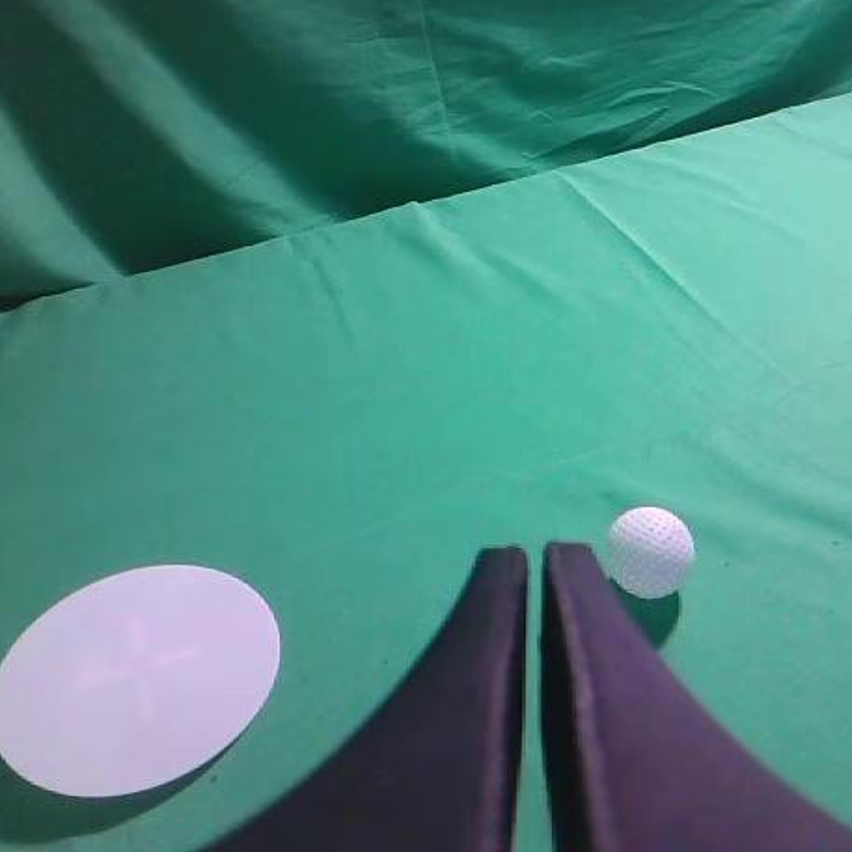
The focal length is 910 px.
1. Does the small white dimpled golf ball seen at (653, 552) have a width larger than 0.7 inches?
Yep.
